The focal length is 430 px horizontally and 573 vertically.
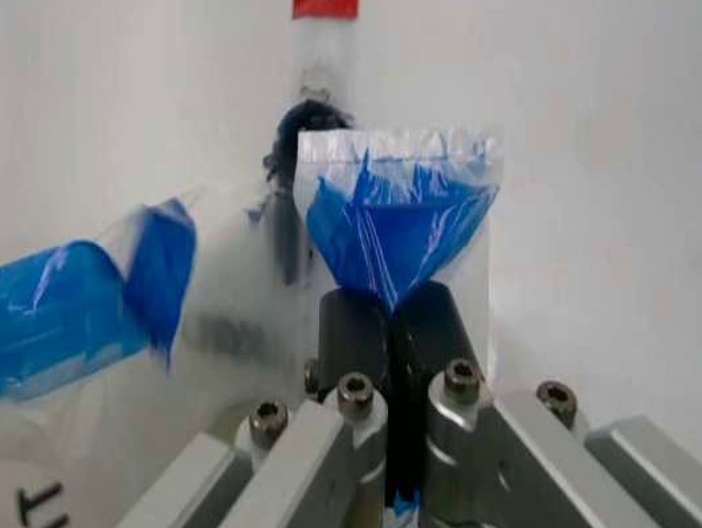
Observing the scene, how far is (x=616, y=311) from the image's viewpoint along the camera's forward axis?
0.945 ft

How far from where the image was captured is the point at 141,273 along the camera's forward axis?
0.191 meters

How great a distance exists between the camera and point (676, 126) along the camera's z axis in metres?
0.267

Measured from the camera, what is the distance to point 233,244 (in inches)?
13.29

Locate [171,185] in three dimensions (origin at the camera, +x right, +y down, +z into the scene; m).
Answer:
(-0.156, -0.051, 0.366)

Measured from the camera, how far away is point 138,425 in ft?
1.213

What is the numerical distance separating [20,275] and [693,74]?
1.188ft

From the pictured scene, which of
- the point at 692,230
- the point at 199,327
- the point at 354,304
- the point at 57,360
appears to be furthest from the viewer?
the point at 199,327

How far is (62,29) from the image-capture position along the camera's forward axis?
0.378m

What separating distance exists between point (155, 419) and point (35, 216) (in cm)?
20.6

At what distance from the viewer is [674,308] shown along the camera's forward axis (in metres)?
0.279

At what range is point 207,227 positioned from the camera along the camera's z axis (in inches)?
13.78

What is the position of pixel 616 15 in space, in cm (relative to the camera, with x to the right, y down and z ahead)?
(16.1, -11.3, 26.8)

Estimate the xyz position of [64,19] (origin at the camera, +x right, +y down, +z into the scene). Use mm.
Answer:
(-260, -166, 376)

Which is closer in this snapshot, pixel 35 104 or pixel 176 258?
pixel 176 258

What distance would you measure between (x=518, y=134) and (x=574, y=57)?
46 millimetres

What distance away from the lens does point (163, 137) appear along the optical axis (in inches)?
14.28

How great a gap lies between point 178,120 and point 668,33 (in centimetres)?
34.7

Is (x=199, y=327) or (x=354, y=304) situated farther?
(x=199, y=327)

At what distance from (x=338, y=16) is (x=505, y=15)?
11.3 cm

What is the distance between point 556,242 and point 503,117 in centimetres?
7.1

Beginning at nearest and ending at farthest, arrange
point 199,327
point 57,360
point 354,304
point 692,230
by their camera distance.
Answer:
1. point 354,304
2. point 57,360
3. point 692,230
4. point 199,327
